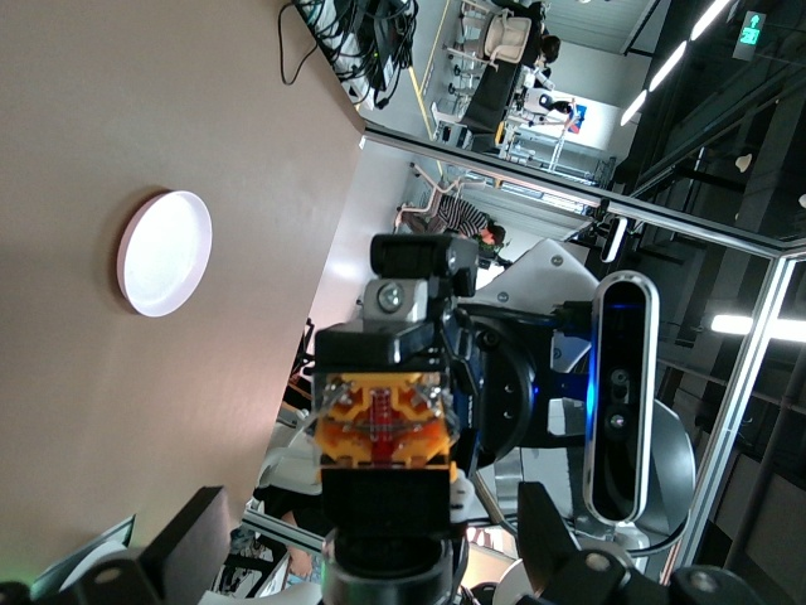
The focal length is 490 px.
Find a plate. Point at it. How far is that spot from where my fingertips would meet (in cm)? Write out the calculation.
Where the fingertips would meet: pixel (376, 492), depth: about 16.4 cm
Plate: pixel (166, 242), depth: about 69.4 cm
Forward = object depth - fingertip depth = 69.4 - 16.4 = 53.0 cm
Right of the fingertips: about -33.3 cm
Down from the fingertips: about -15.6 cm
Straight-line distance = sqrt(forward^2 + right^2 + down^2) = sqrt(53.0^2 + (-33.3)^2 + (-15.6)^2) = 64.5 cm
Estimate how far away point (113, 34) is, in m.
0.515
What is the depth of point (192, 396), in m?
0.915
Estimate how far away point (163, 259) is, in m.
0.696
